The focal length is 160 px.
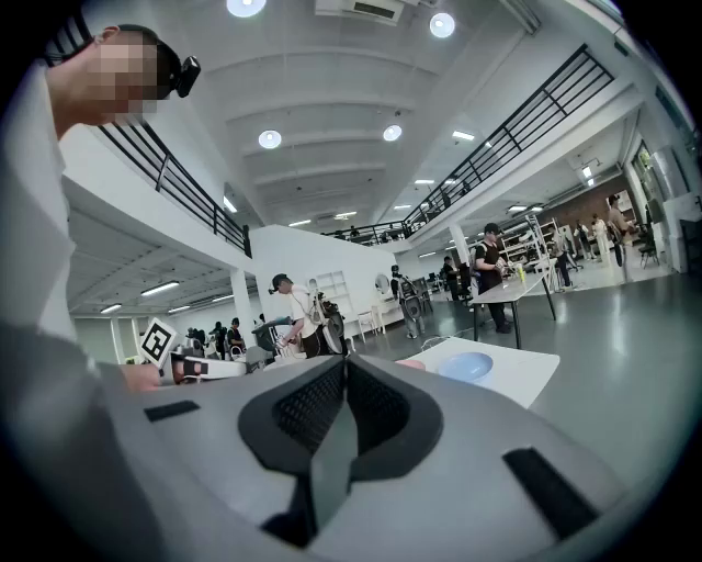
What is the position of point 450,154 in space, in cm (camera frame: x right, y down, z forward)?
(384.3, -471.8, 487.5)

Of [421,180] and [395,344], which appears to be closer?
[395,344]

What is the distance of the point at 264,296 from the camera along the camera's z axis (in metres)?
4.056

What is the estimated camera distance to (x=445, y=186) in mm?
4880

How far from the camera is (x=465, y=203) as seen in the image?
3680 millimetres

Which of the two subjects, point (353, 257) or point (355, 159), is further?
point (355, 159)

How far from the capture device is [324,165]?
217.97 inches

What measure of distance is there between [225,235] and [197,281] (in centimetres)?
159.7

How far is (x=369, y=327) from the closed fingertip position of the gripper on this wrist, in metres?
4.325

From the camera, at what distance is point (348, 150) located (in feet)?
16.866

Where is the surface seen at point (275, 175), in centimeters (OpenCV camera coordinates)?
(-275.3, -384.5, 532.5)

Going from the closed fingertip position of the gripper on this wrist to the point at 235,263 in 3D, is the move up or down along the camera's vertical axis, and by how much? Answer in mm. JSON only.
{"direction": "up", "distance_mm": 357}

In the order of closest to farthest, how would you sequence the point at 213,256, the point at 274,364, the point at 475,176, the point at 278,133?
the point at 274,364 < the point at 213,256 < the point at 278,133 < the point at 475,176

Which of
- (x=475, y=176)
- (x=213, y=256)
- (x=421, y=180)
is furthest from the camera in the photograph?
(x=421, y=180)

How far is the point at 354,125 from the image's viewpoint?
13.902ft

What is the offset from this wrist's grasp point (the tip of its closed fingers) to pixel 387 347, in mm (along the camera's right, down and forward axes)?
(773, 1344, 3028)

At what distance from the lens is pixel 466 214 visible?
383.9 cm

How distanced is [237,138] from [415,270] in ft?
24.960

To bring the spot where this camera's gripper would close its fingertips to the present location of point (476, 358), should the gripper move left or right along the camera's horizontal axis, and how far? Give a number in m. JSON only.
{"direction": "right", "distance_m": 0.615}

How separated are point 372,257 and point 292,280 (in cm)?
232.8

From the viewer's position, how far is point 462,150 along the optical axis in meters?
4.639

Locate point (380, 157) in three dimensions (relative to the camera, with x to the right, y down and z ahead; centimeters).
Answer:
(120.4, -474.4, 564.4)

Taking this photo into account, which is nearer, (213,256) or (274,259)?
(213,256)

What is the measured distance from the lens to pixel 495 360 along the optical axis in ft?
1.863

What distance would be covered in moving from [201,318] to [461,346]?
758.9 centimetres

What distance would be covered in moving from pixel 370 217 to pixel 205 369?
9636 mm

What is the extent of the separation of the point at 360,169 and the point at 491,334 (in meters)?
6.777
